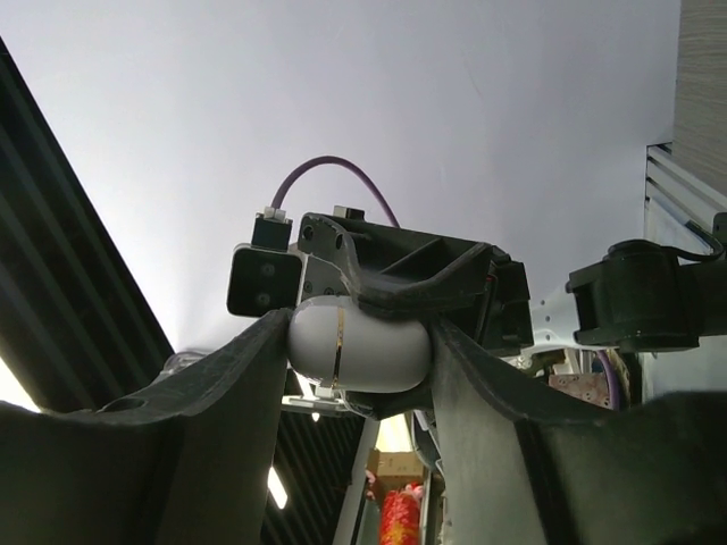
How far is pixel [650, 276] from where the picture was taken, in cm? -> ~34.3 cm
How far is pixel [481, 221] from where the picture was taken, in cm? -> ~69.5 cm
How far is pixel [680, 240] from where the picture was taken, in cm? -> ~52.5 cm
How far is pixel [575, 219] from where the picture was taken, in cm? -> ~66.4 cm
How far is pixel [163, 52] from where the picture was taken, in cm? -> ~65.2 cm
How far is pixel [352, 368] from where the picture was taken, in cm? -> ~12.5 cm
